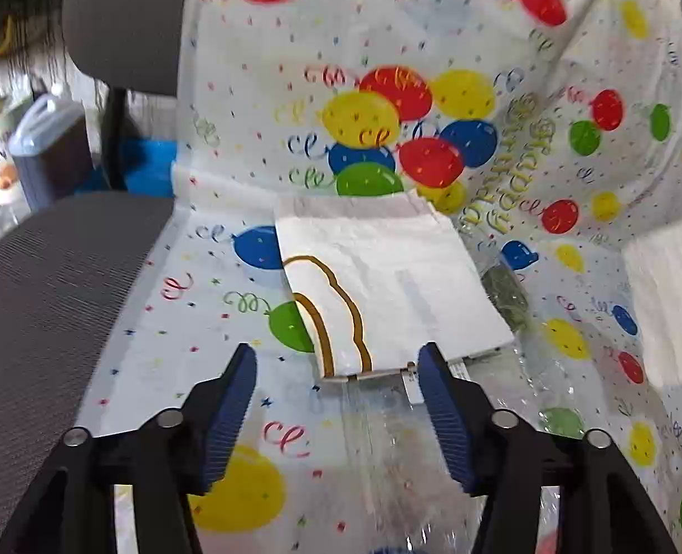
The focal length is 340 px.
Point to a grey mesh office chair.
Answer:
[27, 304]

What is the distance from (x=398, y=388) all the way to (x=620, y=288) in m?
0.340

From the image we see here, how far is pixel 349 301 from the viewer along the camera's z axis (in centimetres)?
17.0

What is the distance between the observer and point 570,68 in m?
0.192

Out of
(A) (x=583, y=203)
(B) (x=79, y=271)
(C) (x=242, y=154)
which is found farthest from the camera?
(A) (x=583, y=203)

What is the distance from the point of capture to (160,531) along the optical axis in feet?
0.133

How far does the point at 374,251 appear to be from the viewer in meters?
0.200

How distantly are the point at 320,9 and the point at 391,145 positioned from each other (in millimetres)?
113

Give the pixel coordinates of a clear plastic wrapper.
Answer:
[389,471]

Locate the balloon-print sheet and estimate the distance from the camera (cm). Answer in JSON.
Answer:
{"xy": [389, 25], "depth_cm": 17.7}

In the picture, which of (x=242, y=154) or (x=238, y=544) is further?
(x=242, y=154)

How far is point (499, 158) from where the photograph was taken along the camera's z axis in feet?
0.815

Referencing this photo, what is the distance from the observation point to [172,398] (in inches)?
5.78

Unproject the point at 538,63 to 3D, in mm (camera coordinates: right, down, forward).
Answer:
(144, -152, 182)

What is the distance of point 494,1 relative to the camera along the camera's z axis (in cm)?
15.6

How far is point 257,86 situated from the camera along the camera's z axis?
0.210 m

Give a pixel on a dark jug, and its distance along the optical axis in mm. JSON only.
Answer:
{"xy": [52, 148], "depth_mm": 463}

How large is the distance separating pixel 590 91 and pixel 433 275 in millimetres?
221

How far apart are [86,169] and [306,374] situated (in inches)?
30.91

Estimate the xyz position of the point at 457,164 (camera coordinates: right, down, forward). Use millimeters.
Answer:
(90, -87, 246)

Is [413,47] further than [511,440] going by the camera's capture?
Yes
